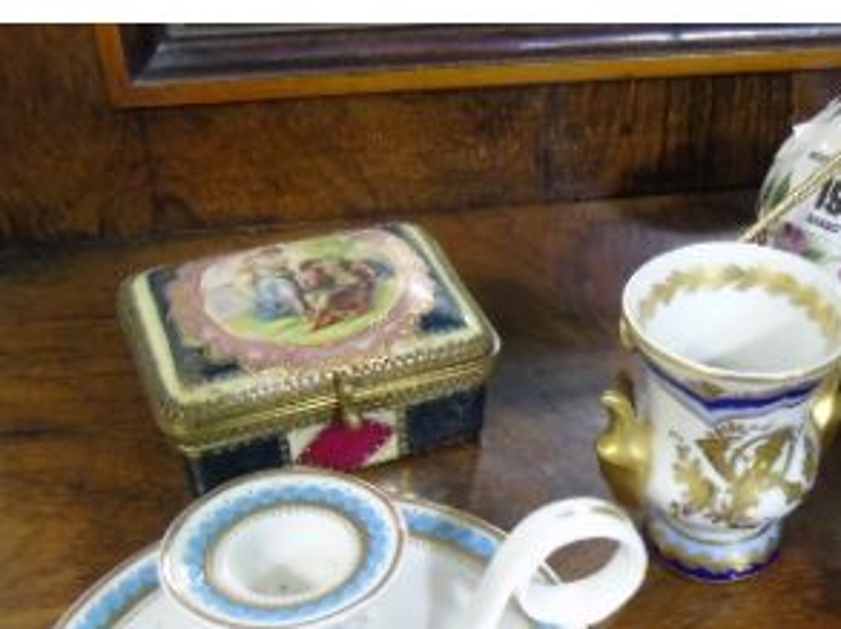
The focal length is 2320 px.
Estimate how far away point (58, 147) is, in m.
0.607
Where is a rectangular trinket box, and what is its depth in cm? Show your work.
Pixel: (311, 354)
Endpoints: (136, 360), (497, 343)
Size in the image = sqrt((497 - 136)**2 + (360 - 343)**2) = 361 px
Actual size ~ 8.5 cm
Distance = focal length * actual size / size in the image = 2320 * 8.5 / 361 = 54.6 cm
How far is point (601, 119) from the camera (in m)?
0.645
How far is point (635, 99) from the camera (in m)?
0.643
